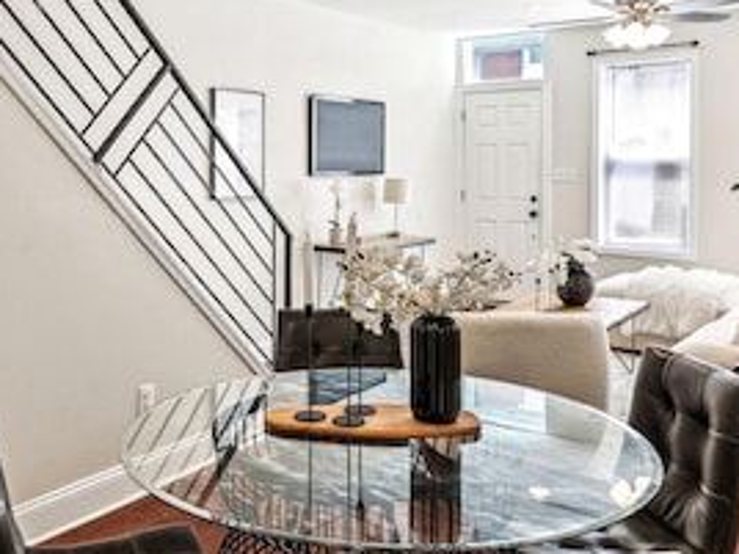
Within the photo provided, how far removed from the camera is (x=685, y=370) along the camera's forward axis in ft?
8.28

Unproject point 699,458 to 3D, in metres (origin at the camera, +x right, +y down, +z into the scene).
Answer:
(0.82, 0.45, 2.40)

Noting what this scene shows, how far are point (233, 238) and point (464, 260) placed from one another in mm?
3044

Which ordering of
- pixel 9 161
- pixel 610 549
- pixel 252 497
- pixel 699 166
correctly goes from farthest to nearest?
pixel 699 166 → pixel 9 161 → pixel 610 549 → pixel 252 497

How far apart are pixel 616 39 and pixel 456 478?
3984 millimetres

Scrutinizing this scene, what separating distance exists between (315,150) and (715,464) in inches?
168

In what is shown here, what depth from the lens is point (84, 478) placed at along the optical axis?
10.9 ft

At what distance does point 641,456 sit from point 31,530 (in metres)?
2.12

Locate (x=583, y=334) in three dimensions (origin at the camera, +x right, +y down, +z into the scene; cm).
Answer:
(82, 21, 359)

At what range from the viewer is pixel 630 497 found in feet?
6.56

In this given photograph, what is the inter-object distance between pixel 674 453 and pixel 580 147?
5330mm

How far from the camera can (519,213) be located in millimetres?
7884

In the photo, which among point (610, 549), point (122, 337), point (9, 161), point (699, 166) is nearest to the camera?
point (610, 549)

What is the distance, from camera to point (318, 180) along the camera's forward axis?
6.24m

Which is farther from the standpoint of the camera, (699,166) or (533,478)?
(699,166)

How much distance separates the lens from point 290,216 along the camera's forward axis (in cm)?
600

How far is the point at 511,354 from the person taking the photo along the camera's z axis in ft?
11.8

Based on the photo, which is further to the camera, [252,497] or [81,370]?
[81,370]

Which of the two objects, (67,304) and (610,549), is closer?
(610,549)

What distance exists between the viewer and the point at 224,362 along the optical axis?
155 inches

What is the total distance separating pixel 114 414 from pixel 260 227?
7.32ft

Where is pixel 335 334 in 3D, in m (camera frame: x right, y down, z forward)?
(-0.16, 0.23, 3.66)

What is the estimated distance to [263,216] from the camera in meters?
5.57
